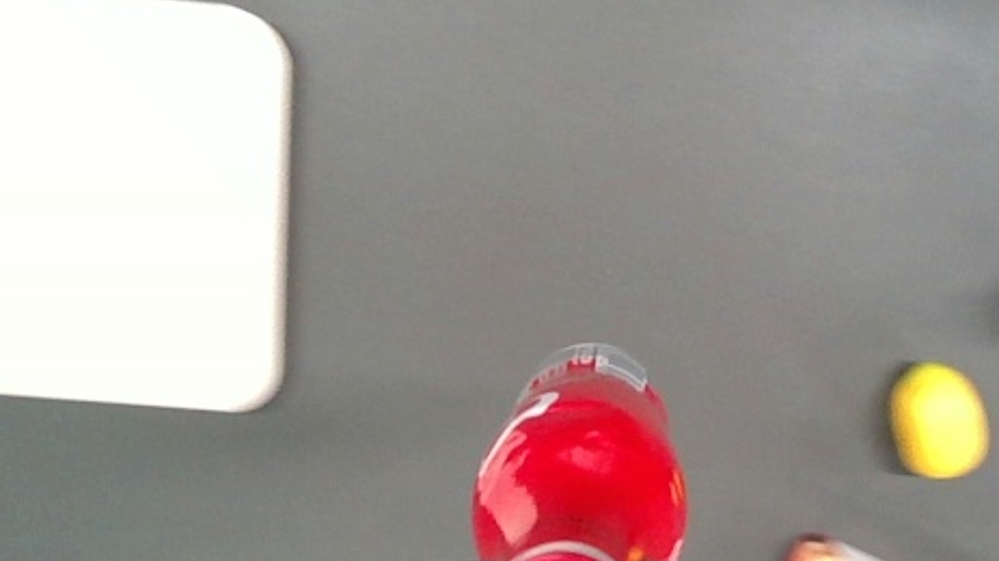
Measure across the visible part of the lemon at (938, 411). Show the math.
Real size ≈ 8.1 cm
Edge pixels: (938, 363), (938, 480)
Apparent size = 480 − 363 = 117 px
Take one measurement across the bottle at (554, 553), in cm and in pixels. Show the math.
Real size ≈ 4.6 cm
Edge pixels: (478, 551), (676, 557)
Apparent size = √((676 − 478)² + (557 − 551)²) = 198 px
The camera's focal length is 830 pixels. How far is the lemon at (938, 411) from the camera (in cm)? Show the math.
Depth = focal length × real size ÷ apparent size = 830 × 8.1 ÷ 117 = 57.5 cm
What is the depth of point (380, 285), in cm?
56.9
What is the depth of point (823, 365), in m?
0.60
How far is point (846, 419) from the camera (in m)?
0.61
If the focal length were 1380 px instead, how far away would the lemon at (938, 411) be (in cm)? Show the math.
Depth = focal length × real size ÷ apparent size = 1380 × 8.1 ÷ 117 = 95.5 cm
